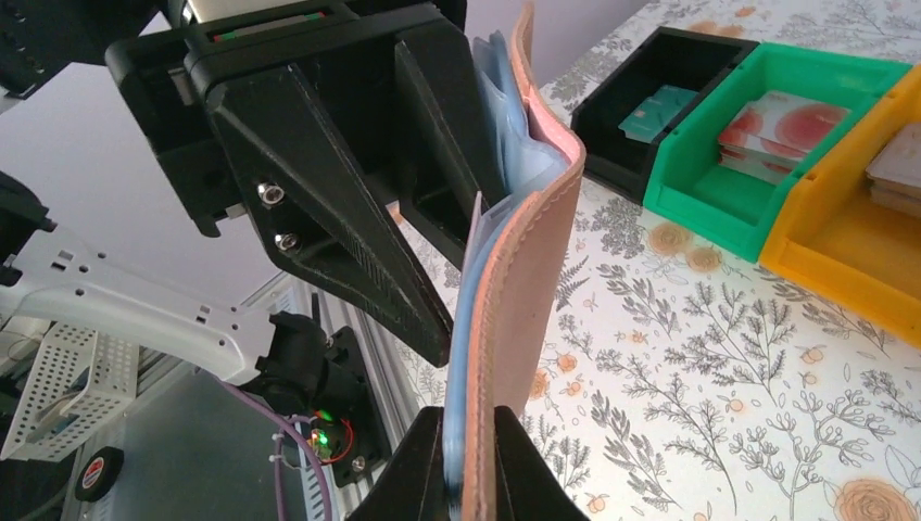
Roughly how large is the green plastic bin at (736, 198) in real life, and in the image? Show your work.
Physical size ≈ 18.7 cm
Opposite edges: (688, 227), (828, 52)
Size in the image = √((828 - 688)² + (227 - 52)²) = 224 px
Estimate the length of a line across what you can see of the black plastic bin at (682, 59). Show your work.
Physical size ≈ 18.2 cm
Opposite edges: (592, 177), (697, 34)
Size in the image = √((697 - 592)² + (177 - 34)²) = 177 px
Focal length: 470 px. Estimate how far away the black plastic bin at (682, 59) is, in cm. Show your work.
Distance = focal length · physical size / size in the image = 470 · 18.2 / 177 = 48.3 cm
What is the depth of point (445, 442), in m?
0.073
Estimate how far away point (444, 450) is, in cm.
7.2
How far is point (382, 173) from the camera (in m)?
0.161
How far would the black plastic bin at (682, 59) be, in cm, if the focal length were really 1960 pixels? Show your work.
Distance = focal length · physical size / size in the image = 1960 · 18.2 / 177 = 201.5 cm
